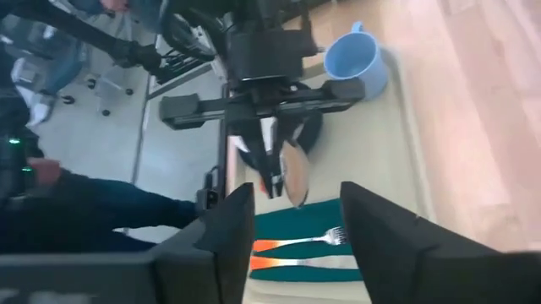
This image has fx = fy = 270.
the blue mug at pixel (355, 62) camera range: 48.4cm
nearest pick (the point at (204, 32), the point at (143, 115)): the point at (204, 32)
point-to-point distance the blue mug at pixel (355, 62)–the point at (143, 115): 239.5cm
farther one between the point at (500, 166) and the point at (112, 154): the point at (112, 154)
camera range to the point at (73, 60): 241.6cm
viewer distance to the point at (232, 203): 8.4cm
